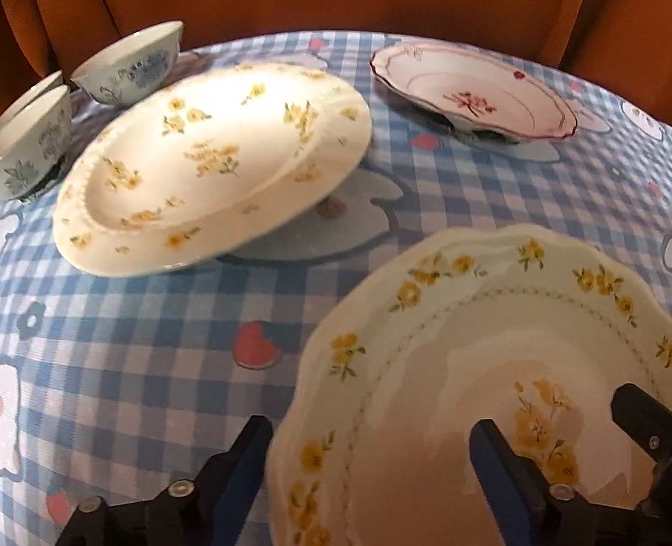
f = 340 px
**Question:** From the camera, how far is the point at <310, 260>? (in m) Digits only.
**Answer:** 0.170

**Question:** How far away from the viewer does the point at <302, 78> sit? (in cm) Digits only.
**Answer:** 21.9

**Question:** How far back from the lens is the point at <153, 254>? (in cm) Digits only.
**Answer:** 13.1

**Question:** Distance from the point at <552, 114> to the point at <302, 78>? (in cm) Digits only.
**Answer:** 20.7

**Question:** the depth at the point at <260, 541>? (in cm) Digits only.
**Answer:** 10.0

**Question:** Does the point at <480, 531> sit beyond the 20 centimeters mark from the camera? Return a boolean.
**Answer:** False

